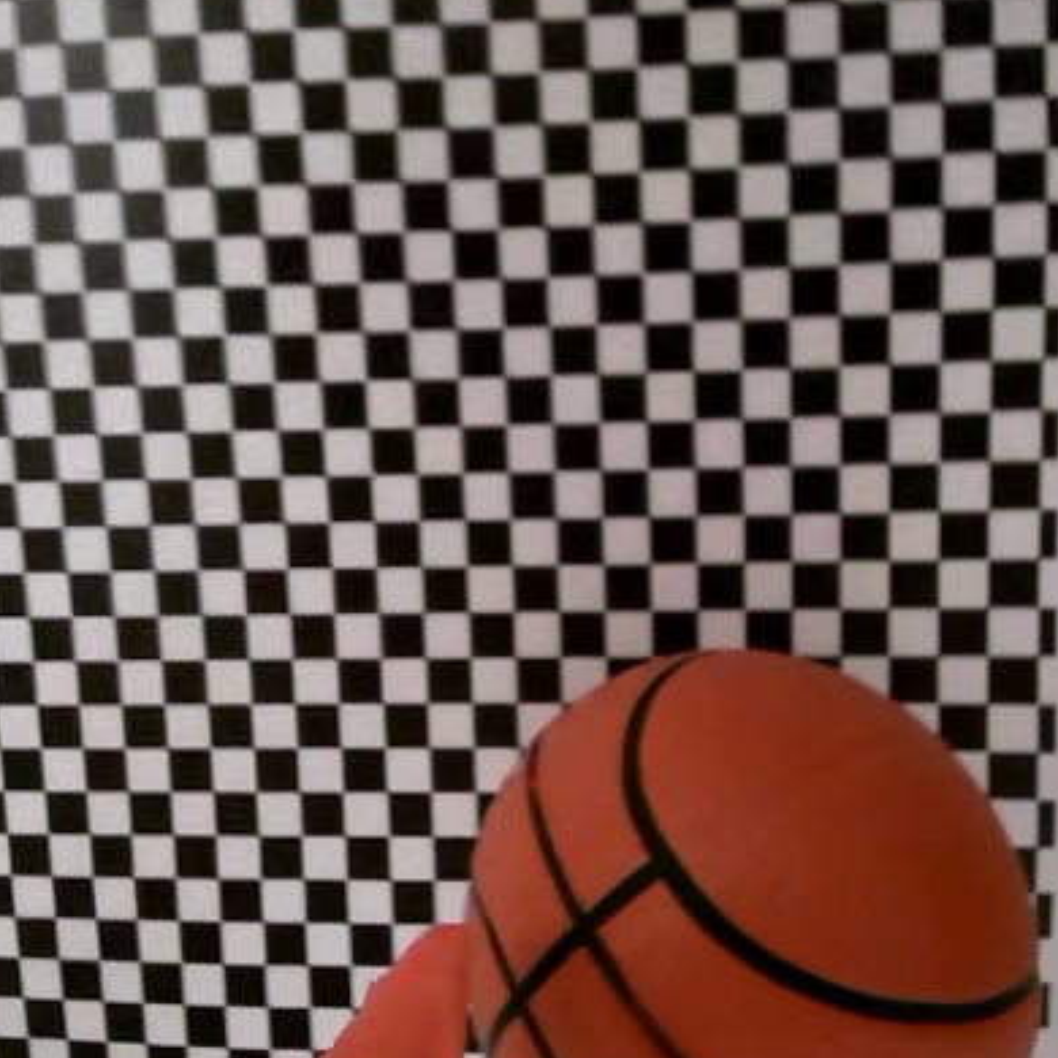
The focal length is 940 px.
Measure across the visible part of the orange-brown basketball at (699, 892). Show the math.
Real size ≈ 5.3 cm
Opposite edges: (473, 892), (1026, 892)
Apparent size = 1026 - 473 = 553 px
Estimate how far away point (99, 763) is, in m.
0.138
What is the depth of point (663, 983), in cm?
7.9
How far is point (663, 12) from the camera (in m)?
0.123
